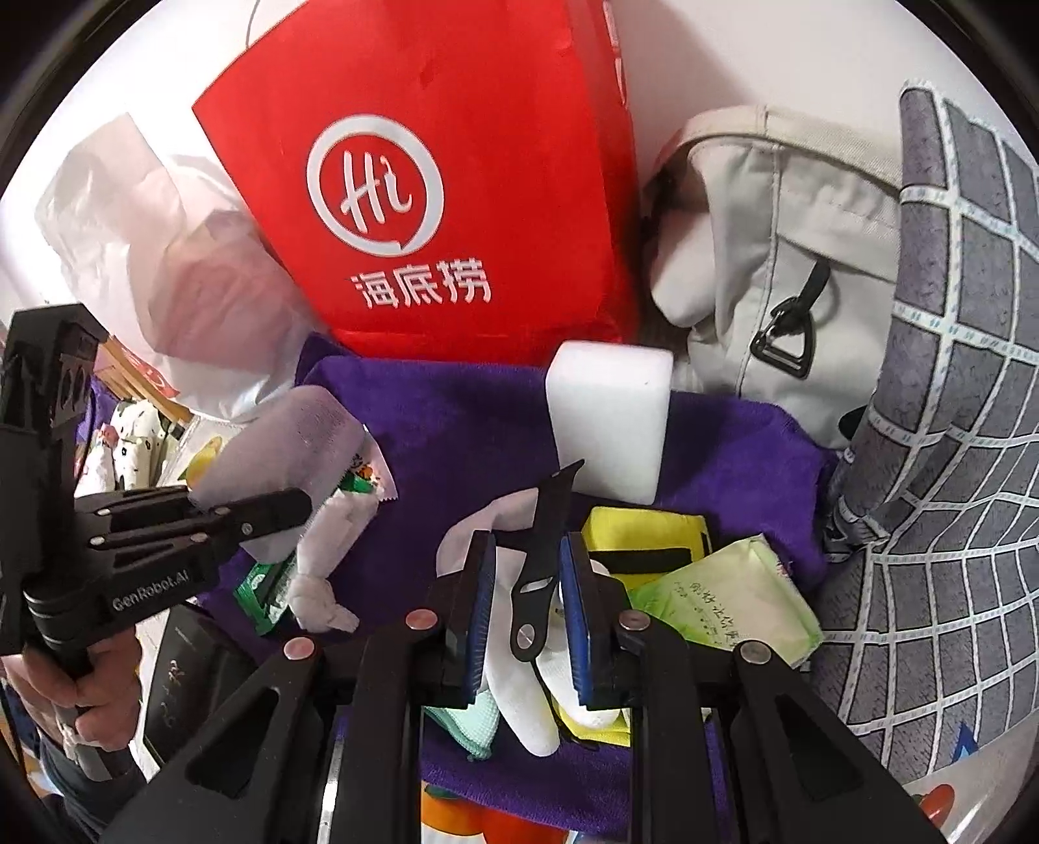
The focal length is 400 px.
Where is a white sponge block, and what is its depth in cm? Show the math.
Pixel: (610, 422)
Edge pixels: (549, 415), (665, 428)
Size in the image = √((665 - 549)² + (428 - 415)²) = 117 px
Real size ≈ 5.0 cm
Distance from the camera = focal length × real size / size in the image = 400 × 5.0 / 117 = 17.1 cm
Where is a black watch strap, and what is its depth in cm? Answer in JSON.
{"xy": [538, 570], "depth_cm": 16.2}
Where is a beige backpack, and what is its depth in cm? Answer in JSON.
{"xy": [779, 260], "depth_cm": 14.5}
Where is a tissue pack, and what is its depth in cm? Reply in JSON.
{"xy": [727, 604], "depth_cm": 11.8}
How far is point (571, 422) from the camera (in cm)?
17.3
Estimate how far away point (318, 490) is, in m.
0.181
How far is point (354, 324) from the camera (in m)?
0.263
